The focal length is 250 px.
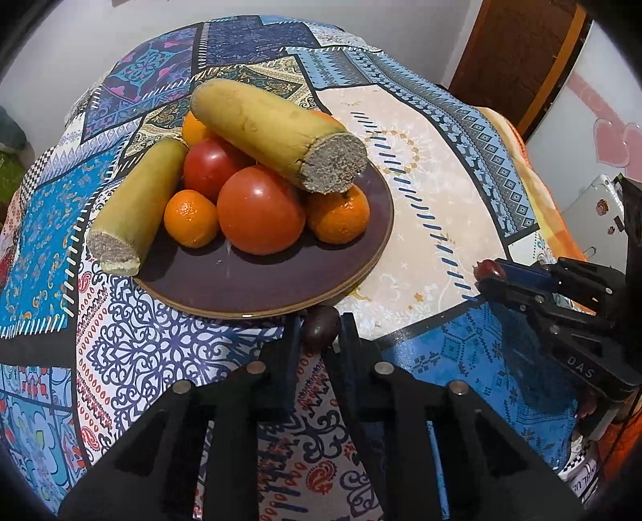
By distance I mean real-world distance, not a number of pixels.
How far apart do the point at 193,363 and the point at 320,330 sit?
0.068 m

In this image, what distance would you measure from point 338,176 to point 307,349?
3.31 inches

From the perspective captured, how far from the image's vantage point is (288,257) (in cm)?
14.2

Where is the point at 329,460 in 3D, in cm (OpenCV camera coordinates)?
(0.4, 9.5, 8.7)

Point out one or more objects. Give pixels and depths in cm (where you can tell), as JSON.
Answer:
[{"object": "brown door", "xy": [518, 52]}, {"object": "dark brown plate", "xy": [281, 289], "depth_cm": 12.1}, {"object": "dark purple grape", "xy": [320, 329], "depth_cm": 11.4}]

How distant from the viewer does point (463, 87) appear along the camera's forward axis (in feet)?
4.662

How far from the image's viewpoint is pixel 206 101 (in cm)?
11.0

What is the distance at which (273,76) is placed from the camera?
27.3 centimetres

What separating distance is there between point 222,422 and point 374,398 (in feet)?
0.154

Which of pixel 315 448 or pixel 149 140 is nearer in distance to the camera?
pixel 315 448

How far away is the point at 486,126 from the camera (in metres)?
0.206

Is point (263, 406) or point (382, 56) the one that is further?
point (382, 56)

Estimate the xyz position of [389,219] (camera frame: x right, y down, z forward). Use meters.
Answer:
(0.043, -0.025, 0.152)

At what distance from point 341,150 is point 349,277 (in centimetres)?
6.1

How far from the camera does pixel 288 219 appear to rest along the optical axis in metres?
0.119

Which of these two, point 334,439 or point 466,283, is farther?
point 466,283

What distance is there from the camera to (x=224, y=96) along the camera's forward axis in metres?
0.104

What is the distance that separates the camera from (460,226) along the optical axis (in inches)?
6.82
